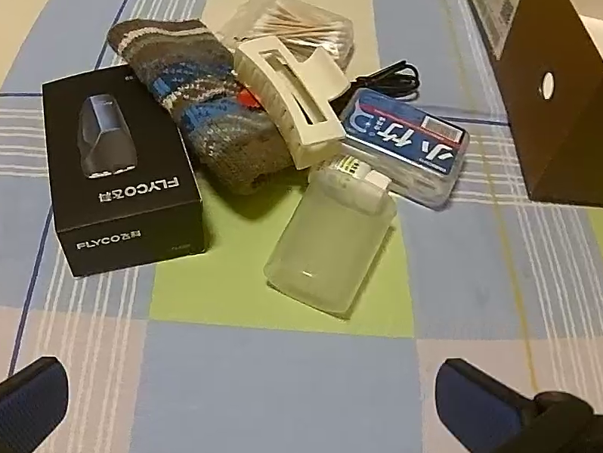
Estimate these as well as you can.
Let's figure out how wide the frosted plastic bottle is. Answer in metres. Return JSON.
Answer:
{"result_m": 0.054}
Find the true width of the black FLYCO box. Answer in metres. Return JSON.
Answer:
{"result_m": 0.079}
